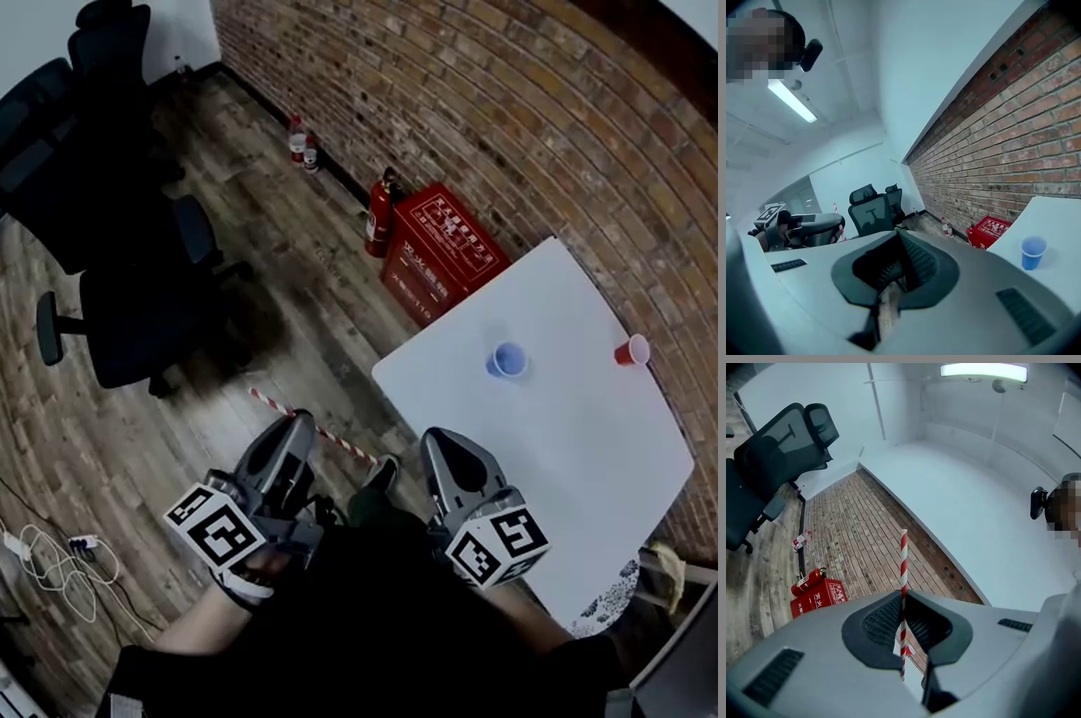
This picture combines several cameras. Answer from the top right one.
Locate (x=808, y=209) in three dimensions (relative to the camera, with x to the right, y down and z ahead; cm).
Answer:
(-304.4, 103.3, 255.6)

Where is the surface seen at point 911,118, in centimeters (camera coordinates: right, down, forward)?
(9.8, -69.4, 115.0)

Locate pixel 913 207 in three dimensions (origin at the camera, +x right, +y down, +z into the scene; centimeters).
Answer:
(30.9, 83.8, 291.4)

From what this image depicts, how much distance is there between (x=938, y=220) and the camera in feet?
7.036

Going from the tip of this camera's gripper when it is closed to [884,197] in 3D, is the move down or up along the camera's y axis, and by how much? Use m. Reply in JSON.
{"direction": "down", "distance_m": 0.176}

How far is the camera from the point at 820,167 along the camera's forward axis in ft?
8.352

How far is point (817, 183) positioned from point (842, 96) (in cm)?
246.0

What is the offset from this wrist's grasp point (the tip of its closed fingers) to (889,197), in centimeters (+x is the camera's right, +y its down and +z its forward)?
(-28.9, 38.2, 208.3)

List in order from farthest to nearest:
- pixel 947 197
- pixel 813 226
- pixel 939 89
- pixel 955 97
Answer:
pixel 947 197, pixel 955 97, pixel 939 89, pixel 813 226

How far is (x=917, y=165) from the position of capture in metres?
2.151

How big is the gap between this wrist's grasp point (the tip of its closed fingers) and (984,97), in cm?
79.3

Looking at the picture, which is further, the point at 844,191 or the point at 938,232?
the point at 844,191

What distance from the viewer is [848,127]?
270.7 centimetres

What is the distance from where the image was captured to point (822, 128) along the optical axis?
255.9 cm

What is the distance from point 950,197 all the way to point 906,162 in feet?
5.743

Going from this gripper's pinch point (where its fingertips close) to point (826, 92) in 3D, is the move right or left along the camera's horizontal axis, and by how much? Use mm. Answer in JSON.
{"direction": "left", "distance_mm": 1614}

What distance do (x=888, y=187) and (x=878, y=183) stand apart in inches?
17.67

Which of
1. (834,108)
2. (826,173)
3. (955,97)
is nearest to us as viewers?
(955,97)

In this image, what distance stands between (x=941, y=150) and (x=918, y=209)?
217.4cm

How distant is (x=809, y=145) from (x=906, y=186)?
3277 millimetres

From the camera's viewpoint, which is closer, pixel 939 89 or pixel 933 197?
pixel 939 89

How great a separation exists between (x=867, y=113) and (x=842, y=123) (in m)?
0.831

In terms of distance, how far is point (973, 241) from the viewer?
2.615 feet

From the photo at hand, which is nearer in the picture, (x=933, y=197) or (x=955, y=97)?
(x=955, y=97)

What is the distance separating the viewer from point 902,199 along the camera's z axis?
2889 mm

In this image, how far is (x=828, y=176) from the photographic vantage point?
2595mm

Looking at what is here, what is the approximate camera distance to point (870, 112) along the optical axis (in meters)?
2.807
